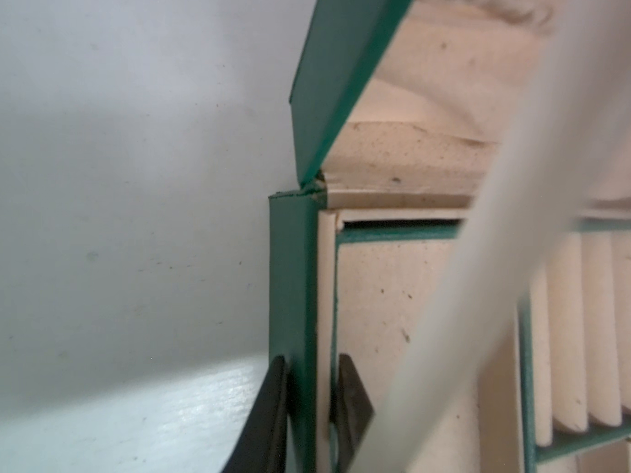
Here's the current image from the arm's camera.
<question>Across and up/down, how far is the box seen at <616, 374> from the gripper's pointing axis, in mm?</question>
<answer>right: 127 millimetres, down: 34 millimetres</answer>
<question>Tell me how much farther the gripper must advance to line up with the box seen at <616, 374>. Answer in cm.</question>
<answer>2.1 centimetres</answer>
